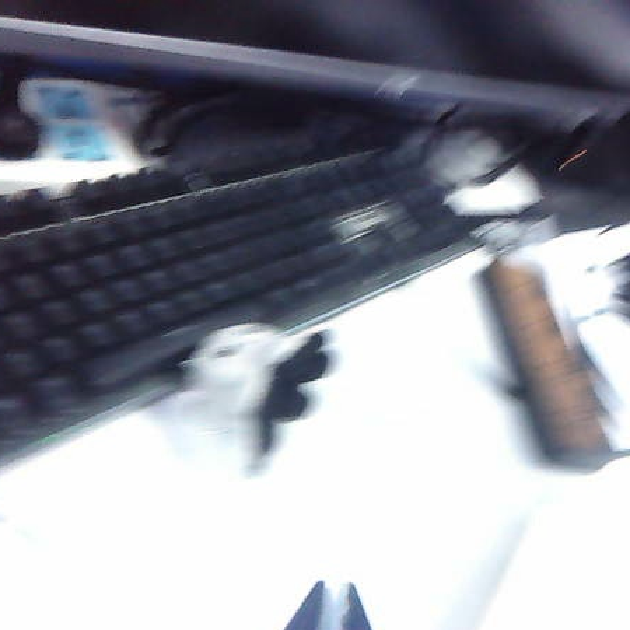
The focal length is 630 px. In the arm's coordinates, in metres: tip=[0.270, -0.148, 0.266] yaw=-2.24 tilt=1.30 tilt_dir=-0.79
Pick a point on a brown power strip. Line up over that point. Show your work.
Brown power strip: pixel (557, 391)
Going straight down, the gripper lands: below the picture
Gap right in the picture ≈ 0.239 m
Gap up in the picture ≈ 0.277 m
Picture right, in the arm's axes = (cos(yaw), sin(yaw)) = (cos(-2.24), sin(-2.24)) = (-0.620, -0.784)
Picture up, in the arm's axes = (-sin(yaw), cos(yaw)) = (0.784, -0.620)
Move = gap right * picture right + gap up * picture up = 0.239 * (-0.620, -0.784) + 0.277 * (0.784, -0.620) = (0.069, -0.359) m
New position = tip + move = (0.270, -0.148) + (0.069, -0.359) = (0.339, -0.507) m
Distance to move = sqrt(0.069^2 + (-0.359)^2) = 0.366 m
Lined up before moving (within 0.02 m)? 0.366 >= 0.02, so no
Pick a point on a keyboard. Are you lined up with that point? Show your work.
Keyboard: pixel (72, 315)
Going straight down, the gripper lands: below the picture
Gap right in the picture ≈ -0.092 m
Gap up in the picture ≈ 0.198 m
Picture right, in the arm's axes = (cos(yaw), sin(yaw)) = (cos(-2.24), sin(-2.24)) = (-0.620, -0.784)
Picture up, in the arm's axes = (-sin(yaw), cos(yaw)) = (0.784, -0.620)
Move = gap right * picture right + gap up * picture up = -0.092 * (-0.620, -0.784) + 0.198 * (0.784, -0.620) = (0.212, -0.051) m
New position = tip + move = (0.270, -0.148) + (0.212, -0.051) = (0.482, -0.199) m
Distance to move = sqrt(0.212^2 + (-0.051)^2) = 0.218 m
Lined up (within 0.02 m)? 0.218 >= 0.02, so no
